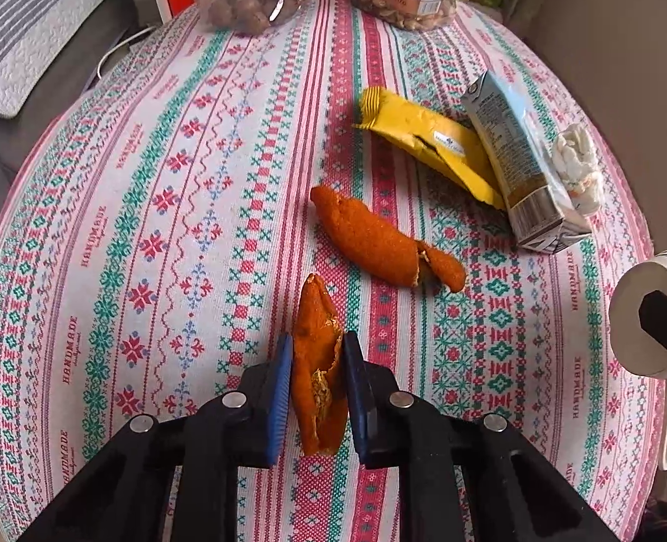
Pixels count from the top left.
depth reading for pixel x=168, y=147: 166 mm
range to pixel x=117, y=324: 130 mm
pixel x=83, y=430 depth from viewpoint: 108 mm
pixel x=425, y=119 camera range: 171 mm
depth to pixel x=164, y=311: 135 mm
real distance pixel x=117, y=324 to pixel x=164, y=311: 31 mm
depth to pixel x=353, y=58: 209 mm
